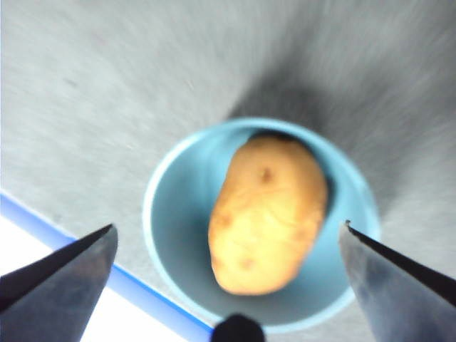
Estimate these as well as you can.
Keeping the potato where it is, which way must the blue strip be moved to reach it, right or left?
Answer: right
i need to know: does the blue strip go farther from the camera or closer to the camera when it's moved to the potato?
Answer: closer
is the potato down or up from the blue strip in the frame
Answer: up
